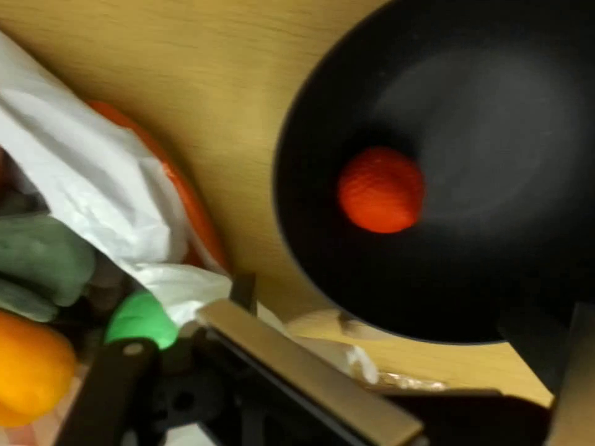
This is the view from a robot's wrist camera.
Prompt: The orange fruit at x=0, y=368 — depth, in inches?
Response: About 9.3 inches.

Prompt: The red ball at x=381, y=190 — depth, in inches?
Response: About 8.6 inches.

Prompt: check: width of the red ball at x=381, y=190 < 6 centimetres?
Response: Yes.

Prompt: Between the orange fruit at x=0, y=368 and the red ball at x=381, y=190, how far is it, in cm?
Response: About 21.6 centimetres.

